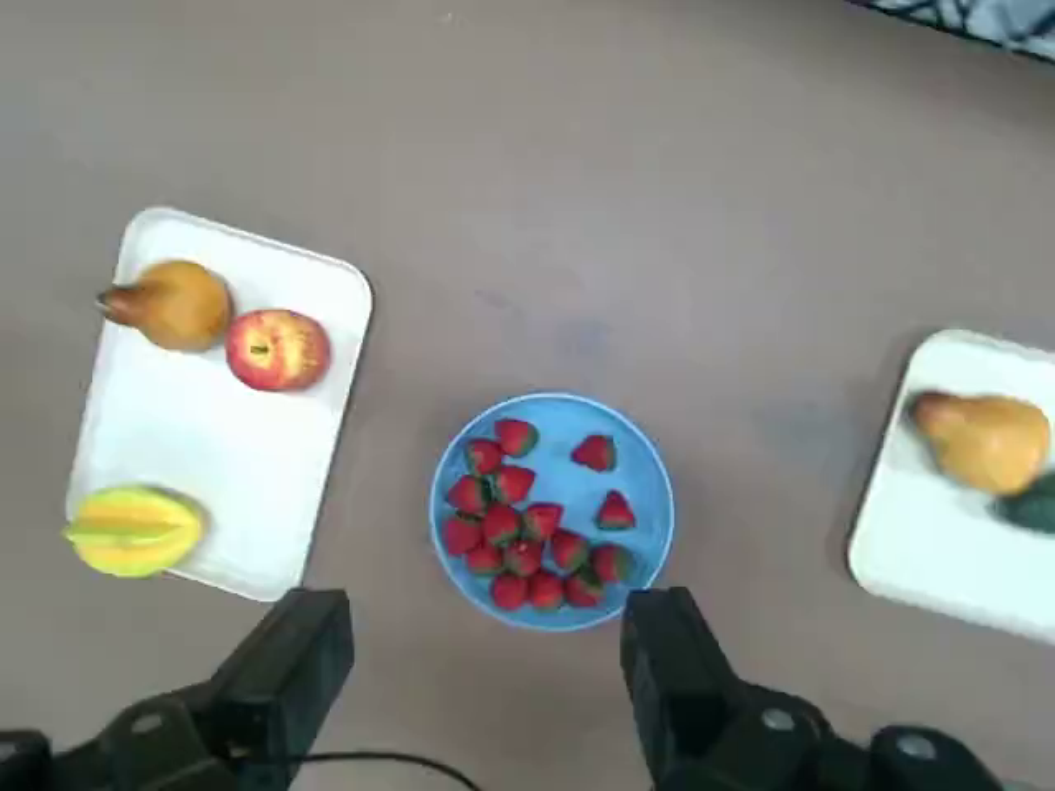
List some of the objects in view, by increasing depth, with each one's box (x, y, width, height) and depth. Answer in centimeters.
- brown pear: [910, 392, 140, 102]; 45.1 cm
- red apple: [226, 310, 105, 81]; 48.7 cm
- red strawberry: [595, 489, 41, 42]; 50.9 cm
- red strawberry: [523, 503, 41, 39]; 51.1 cm
- red strawberry: [465, 438, 38, 37]; 51.1 cm
- red strawberry: [491, 465, 45, 38]; 51.2 cm
- red strawberry: [551, 529, 37, 43]; 51.3 cm
- red strawberry: [590, 544, 45, 38]; 51.4 cm
- red strawberry: [481, 503, 40, 44]; 51.5 cm
- red strawberry: [503, 541, 39, 36]; 51.6 cm
- red strawberry: [447, 475, 41, 41]; 51.7 cm
- red strawberry: [564, 567, 39, 41]; 51.7 cm
- red strawberry: [528, 569, 36, 41]; 51.8 cm
- red strawberry: [570, 435, 47, 36]; 51.8 cm
- white tray: [849, 330, 206, 311]; 52.0 cm
- red strawberry: [442, 516, 39, 39]; 52.1 cm
- red strawberry: [490, 573, 38, 37]; 52.2 cm
- red strawberry: [465, 542, 38, 35]; 52.2 cm
- blue plate: [430, 392, 244, 239]; 52.8 cm
- white tray: [66, 208, 307, 393]; 55.8 cm

